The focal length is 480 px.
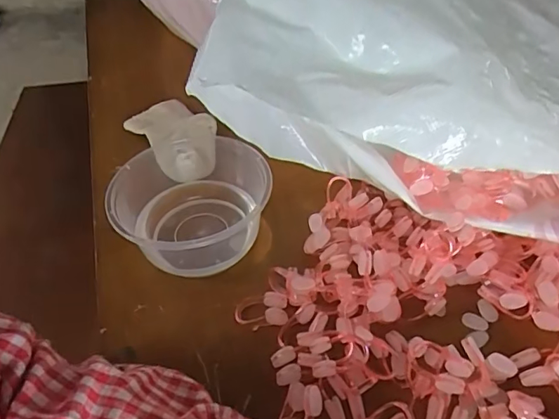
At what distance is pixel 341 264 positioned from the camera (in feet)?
1.121

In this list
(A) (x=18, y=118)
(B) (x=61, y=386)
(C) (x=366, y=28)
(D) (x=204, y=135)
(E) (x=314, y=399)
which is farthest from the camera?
(A) (x=18, y=118)

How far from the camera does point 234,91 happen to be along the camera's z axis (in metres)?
0.309

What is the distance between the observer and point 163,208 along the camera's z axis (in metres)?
0.385

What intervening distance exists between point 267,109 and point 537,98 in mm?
199

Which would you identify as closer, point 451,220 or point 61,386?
point 61,386

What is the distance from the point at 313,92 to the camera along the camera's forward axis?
32.3 cm

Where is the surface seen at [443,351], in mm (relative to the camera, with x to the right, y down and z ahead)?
(101, 87, 296)

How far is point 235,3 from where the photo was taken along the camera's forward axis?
0.328 meters

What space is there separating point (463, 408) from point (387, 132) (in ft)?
0.574

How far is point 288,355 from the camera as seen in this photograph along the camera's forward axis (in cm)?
30.8

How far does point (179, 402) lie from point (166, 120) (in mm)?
296

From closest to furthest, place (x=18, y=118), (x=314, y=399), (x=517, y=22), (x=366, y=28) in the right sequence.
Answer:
1. (x=314, y=399)
2. (x=366, y=28)
3. (x=517, y=22)
4. (x=18, y=118)

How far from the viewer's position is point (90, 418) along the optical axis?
0.770 feet

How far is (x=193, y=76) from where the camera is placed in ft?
1.018

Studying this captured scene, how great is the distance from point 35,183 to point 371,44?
2.356ft

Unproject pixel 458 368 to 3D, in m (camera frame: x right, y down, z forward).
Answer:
(0.105, 0.093, 0.282)

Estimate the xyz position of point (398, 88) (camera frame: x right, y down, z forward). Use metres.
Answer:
(0.079, -0.080, 0.318)

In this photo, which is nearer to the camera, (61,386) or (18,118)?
(61,386)

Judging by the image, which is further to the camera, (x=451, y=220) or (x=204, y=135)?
(x=204, y=135)

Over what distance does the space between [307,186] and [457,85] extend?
147 millimetres

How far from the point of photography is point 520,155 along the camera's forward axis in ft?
1.109

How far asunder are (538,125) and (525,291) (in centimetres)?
11.5
